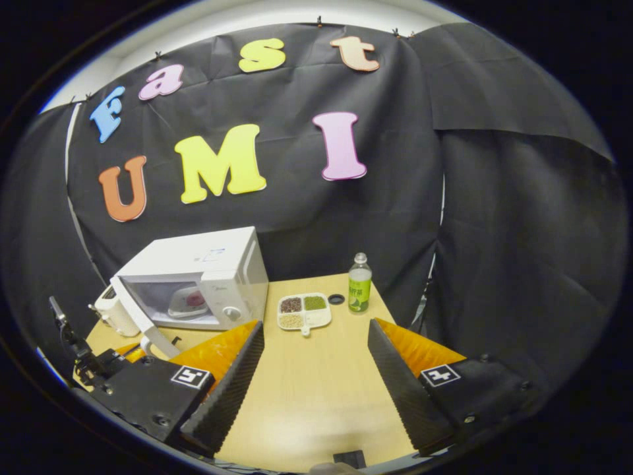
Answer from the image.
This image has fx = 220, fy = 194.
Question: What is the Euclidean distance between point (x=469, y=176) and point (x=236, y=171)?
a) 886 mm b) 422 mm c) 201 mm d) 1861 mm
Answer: a)

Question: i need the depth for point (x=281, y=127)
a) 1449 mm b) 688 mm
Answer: b)

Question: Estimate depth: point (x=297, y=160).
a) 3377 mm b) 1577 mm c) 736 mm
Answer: c)

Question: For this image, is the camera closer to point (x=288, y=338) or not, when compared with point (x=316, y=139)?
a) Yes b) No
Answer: a)

